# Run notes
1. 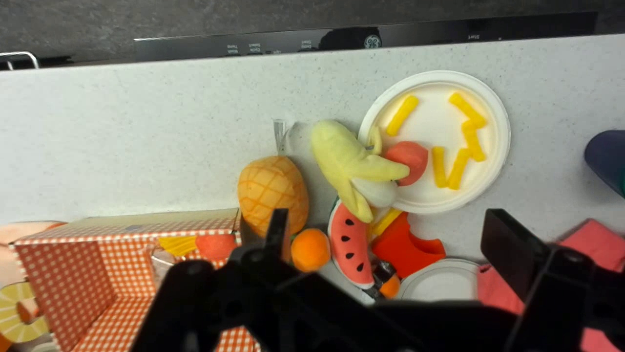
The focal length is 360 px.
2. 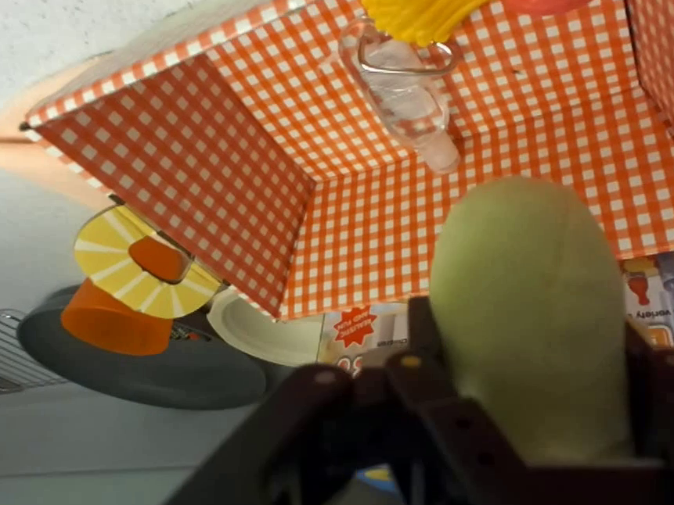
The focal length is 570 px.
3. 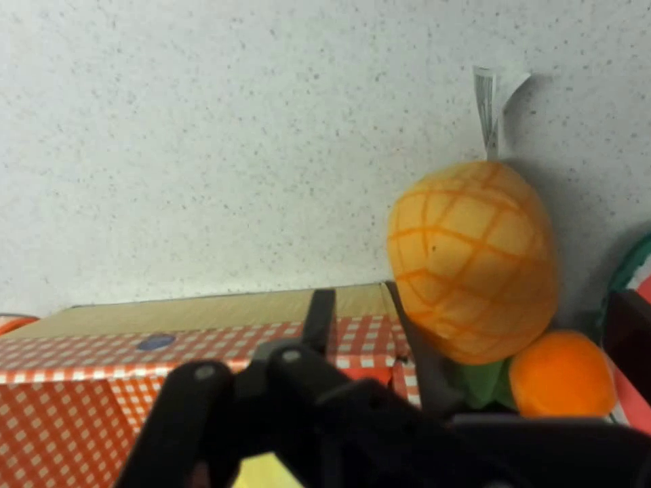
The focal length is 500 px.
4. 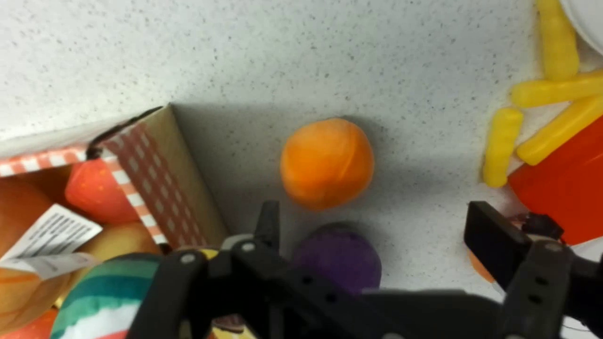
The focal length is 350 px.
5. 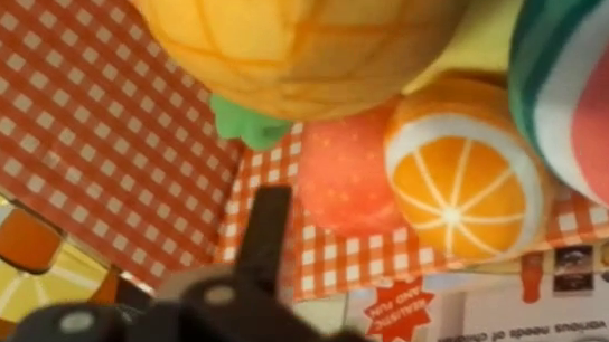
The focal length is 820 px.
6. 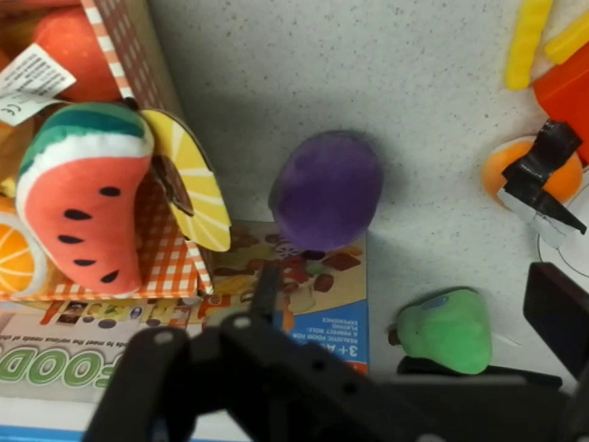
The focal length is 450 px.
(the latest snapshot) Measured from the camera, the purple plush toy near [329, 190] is 273 mm away.
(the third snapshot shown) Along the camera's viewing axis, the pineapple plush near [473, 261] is 200 mm out.
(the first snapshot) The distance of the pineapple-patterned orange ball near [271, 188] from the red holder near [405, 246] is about 196 mm.
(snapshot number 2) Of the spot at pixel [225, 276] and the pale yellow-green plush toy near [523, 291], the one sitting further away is the spot at pixel [225, 276].
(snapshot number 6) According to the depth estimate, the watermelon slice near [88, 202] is 201 mm from the camera.
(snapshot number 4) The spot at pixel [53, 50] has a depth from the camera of 200 mm.
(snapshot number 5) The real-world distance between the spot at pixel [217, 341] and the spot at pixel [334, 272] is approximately 203 mm.
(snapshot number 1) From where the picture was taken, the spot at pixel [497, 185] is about 455 mm away.
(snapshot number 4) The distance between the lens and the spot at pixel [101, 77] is 208 mm.
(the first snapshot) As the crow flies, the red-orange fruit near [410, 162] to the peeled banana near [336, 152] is 81 mm.
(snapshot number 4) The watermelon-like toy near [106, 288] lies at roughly 141 mm from the camera.
